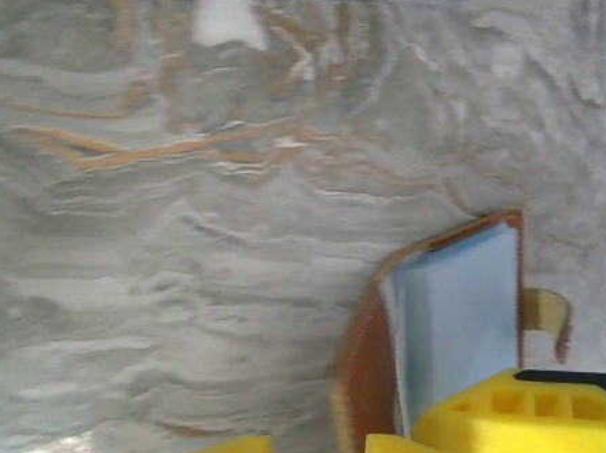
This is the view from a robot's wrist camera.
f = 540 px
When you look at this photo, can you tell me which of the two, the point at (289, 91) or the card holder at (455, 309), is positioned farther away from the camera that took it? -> card holder at (455, 309)
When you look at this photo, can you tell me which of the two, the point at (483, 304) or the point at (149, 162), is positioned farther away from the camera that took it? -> point at (483, 304)
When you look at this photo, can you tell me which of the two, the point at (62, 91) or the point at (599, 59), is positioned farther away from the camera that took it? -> point at (599, 59)
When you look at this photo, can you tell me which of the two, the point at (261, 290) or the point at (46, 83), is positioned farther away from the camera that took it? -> point at (261, 290)
